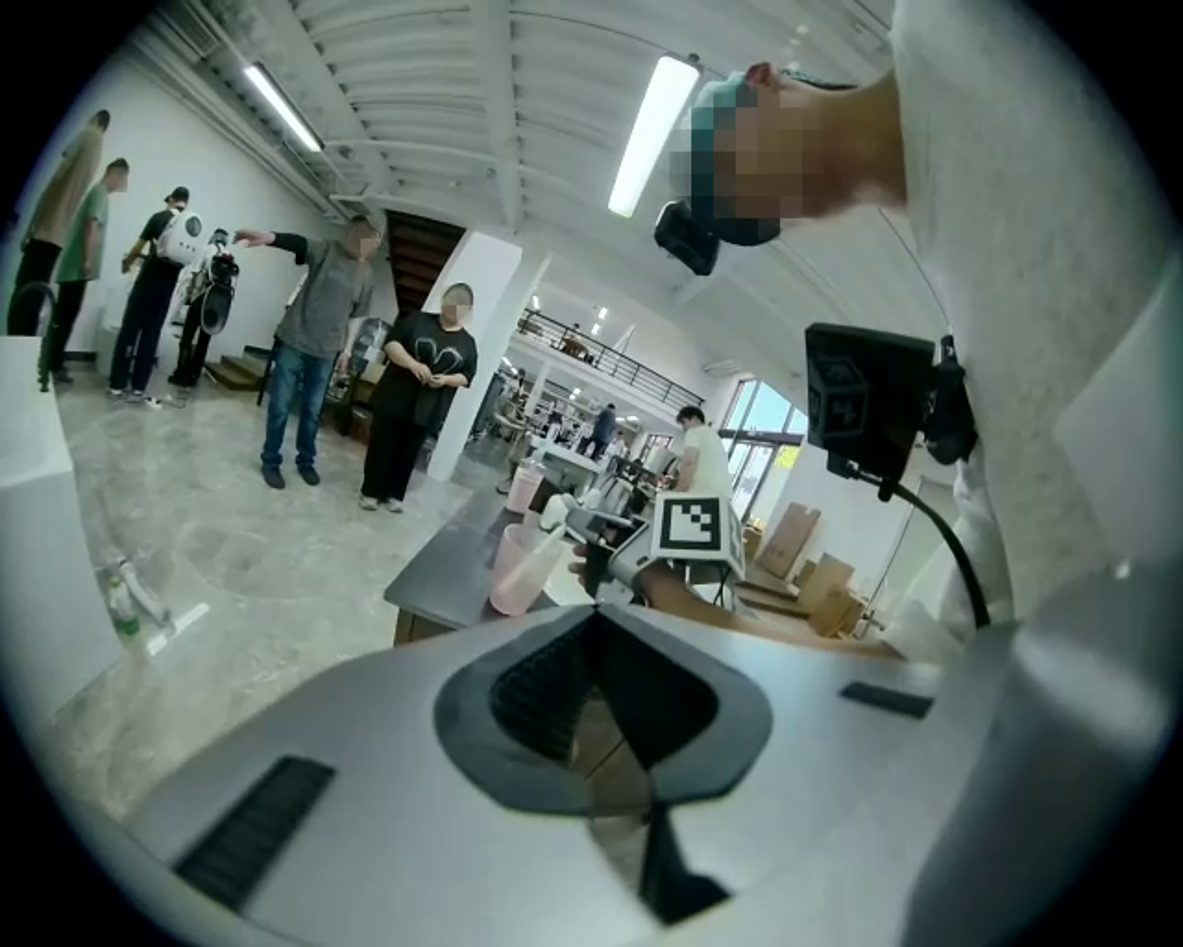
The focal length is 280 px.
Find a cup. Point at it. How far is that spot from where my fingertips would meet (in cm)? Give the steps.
Where the fingertips would meet: pixel (611, 604), depth ~ 11.0 cm
Cup: pixel (520, 566), depth ~ 32.7 cm
Forward = object depth - fingertip depth = 32.7 - 11.0 = 21.7 cm
Right of the fingertips ~ -9.6 cm
Down from the fingertips ~ 5.8 cm
Straight-line distance = sqrt(forward**2 + right**2 + down**2) = sqrt(21.7**2 + (-9.6)**2 + 5.8**2) = 24.4 cm
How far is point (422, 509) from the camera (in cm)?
187.7
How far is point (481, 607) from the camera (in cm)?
31.8
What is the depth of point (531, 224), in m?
2.226
